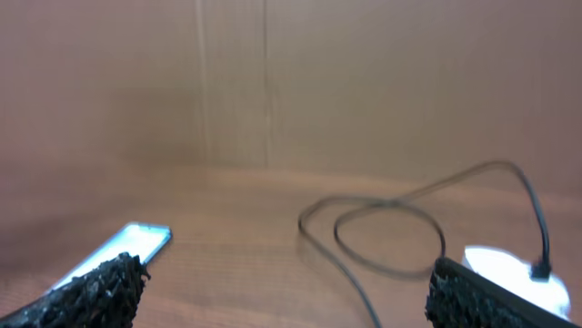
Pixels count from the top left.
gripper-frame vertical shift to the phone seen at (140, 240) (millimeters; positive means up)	-198
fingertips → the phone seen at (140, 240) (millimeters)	385
